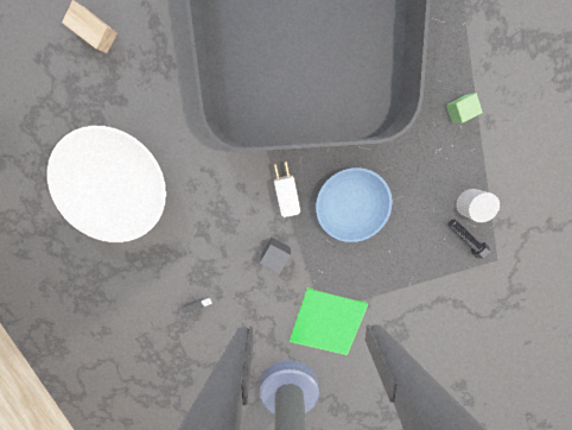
sensor-to-plug at <197, 304> distance: 42.2 cm
lens-to-tile at <328, 321> distance: 44.1 cm
the surface at <12, 322> range from camera: 43.6 cm
farther from camera (the surface at <194, 316> vs the charger at <286, 194>): the surface at <194, 316>
direct distance the block at <275, 255>–the surface at <194, 316>: 16.3 cm
the bowl at <354, 204> z distance from camera: 39.6 cm
the plug at <197, 304> ↔ the bin at <307, 42> distance: 35.3 cm
